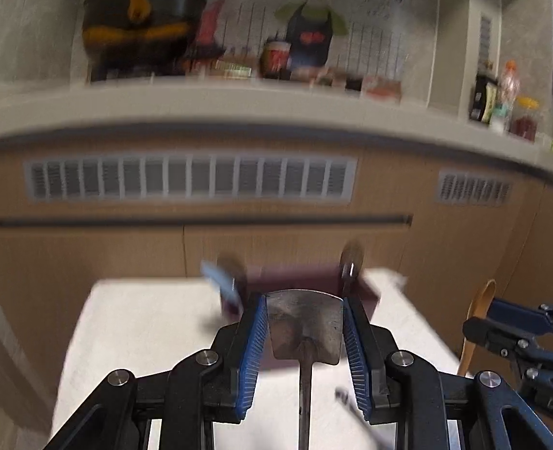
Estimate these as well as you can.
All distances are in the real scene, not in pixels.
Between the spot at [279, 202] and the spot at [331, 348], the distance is 389 millimeters.
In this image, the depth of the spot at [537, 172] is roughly 566 millimeters.
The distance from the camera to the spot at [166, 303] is 448 millimeters.
